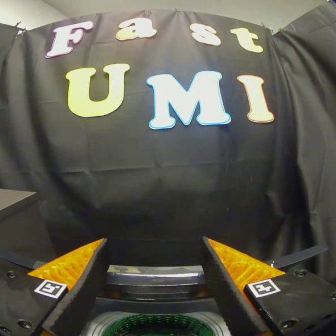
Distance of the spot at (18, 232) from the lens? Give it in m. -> The depth is 0.205 m.
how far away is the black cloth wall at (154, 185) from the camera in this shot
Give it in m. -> It's 0.807 m away.
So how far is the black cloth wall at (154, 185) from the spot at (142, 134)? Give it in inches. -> Close to 10.2 in.
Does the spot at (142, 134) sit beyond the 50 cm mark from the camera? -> yep
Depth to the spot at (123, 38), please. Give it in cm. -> Depth: 77.4 cm.
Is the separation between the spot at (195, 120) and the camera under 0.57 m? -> nope
